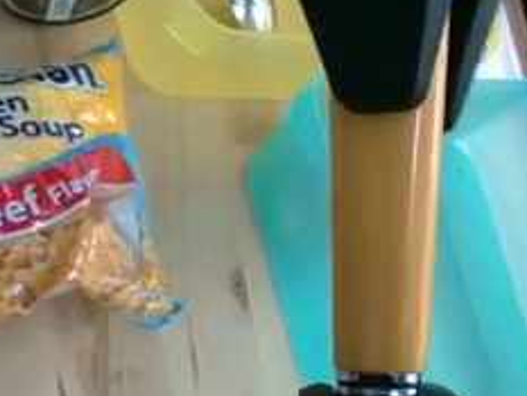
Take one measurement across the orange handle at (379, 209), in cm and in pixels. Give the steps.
Real span ≈ 1.4 cm
Edge pixels: (332, 207), (436, 212)
Span in the image = sqrt((436 - 332)^2 + (212 - 207)^2) = 104 px
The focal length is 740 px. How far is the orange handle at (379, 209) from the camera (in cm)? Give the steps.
Depth = focal length * real span / span in the image = 740 * 1.4 / 104 = 10.0 cm
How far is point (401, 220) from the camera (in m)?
0.10
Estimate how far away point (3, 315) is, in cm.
21.0
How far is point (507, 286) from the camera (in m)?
0.43
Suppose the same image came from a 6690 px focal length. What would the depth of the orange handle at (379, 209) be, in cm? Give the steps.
Depth = focal length * real span / span in the image = 6690 * 1.4 / 104 = 90.1 cm
